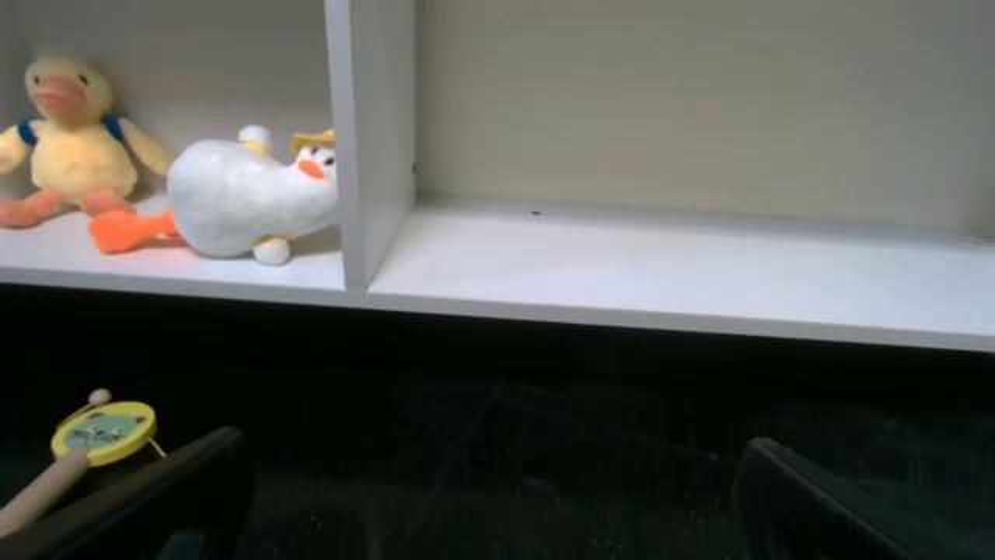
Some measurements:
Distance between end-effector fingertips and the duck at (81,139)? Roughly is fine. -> 0.44 m
